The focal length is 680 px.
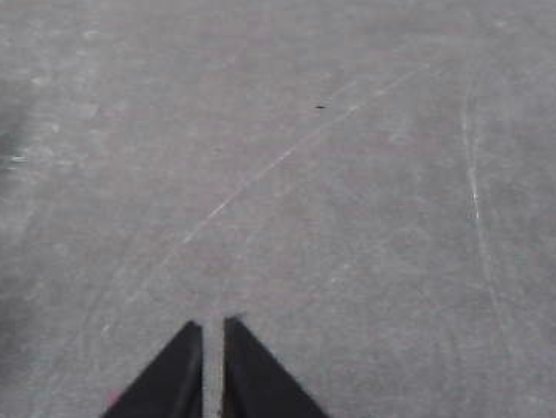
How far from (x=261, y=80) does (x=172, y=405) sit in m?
0.400

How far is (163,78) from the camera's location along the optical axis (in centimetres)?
45.7

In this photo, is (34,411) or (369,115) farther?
(369,115)

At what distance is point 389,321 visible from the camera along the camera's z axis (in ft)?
0.986

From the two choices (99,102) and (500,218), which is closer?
(500,218)

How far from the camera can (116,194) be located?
0.347m

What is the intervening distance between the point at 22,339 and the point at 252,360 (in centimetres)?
19.0

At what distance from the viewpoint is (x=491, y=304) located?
1.042 ft

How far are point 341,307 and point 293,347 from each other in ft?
0.111

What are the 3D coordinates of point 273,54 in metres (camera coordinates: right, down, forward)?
(-0.003, -0.116, 0.510)

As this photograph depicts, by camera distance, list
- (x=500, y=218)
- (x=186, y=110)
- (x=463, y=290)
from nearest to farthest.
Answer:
1. (x=463, y=290)
2. (x=500, y=218)
3. (x=186, y=110)

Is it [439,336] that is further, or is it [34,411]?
[439,336]

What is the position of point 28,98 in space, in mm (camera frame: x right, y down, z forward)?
(-156, -69, 415)

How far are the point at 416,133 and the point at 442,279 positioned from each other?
134mm

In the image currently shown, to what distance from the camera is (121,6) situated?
55.6 cm

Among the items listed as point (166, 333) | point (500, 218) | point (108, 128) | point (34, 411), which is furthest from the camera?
point (108, 128)

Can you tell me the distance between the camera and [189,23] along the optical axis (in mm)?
540

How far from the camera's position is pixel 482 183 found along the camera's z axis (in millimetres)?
396

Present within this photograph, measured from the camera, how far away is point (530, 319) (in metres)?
0.312

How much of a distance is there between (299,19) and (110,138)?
247mm

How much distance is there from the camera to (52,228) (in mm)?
320

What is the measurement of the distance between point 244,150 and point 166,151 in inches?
1.78

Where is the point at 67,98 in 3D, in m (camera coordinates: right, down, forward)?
(-0.132, -0.070, 0.421)
